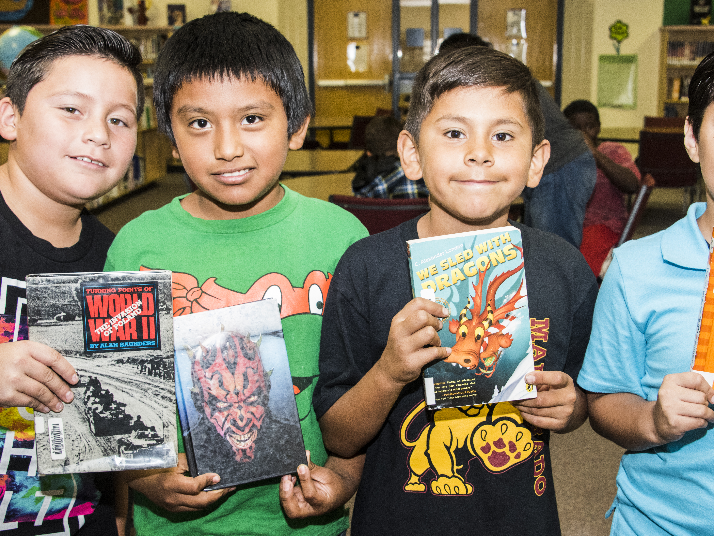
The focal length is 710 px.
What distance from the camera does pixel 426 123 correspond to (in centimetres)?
110

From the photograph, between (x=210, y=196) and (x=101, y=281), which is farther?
(x=210, y=196)

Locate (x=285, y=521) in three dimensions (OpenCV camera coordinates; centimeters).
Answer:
(-11, 39, 109)

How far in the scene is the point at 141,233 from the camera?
114 centimetres

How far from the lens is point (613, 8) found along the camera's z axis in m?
9.90

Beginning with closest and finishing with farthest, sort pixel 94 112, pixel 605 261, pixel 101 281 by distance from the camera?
pixel 101 281
pixel 94 112
pixel 605 261

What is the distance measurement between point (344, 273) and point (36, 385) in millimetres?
436

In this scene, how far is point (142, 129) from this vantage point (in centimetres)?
938

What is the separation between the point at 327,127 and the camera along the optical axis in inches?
326

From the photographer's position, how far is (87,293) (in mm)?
923

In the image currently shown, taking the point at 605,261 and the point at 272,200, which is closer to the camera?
the point at 272,200

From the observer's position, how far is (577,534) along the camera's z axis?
233 centimetres

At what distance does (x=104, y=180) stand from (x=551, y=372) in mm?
723

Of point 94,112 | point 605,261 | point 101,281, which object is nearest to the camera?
point 101,281

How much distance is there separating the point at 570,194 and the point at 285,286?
2.89m

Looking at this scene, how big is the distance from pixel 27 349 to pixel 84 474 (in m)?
0.32

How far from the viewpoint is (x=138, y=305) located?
934 mm

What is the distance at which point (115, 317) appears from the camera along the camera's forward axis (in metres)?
0.93

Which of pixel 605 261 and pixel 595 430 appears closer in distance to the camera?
pixel 595 430

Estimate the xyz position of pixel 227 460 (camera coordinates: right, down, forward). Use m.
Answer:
(-0.18, 0.27, 0.99)

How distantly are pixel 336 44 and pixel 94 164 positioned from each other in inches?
398

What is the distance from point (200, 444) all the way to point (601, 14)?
1042 cm

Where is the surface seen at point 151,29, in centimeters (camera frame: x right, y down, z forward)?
(-280, -326, 984)
